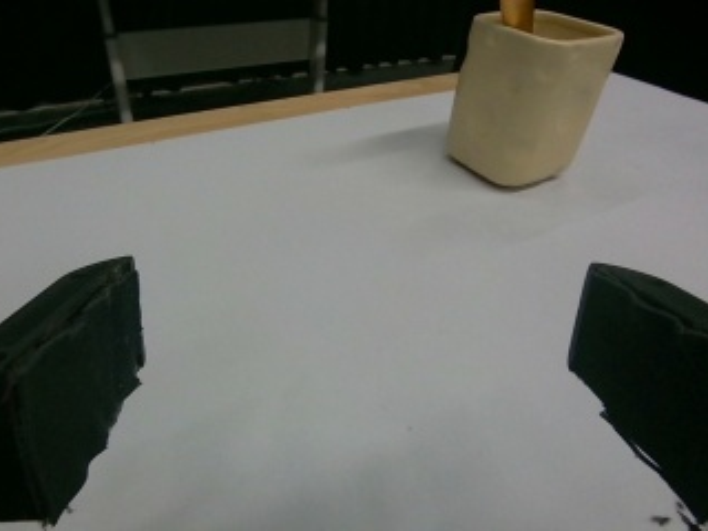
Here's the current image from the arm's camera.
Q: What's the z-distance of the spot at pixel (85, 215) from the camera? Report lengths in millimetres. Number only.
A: 308
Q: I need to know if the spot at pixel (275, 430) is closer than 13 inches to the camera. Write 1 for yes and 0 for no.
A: 1
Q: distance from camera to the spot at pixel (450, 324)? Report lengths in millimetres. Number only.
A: 265
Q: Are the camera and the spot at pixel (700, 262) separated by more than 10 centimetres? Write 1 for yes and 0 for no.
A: 1
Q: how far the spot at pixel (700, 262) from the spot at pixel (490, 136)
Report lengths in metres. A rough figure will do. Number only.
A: 0.16
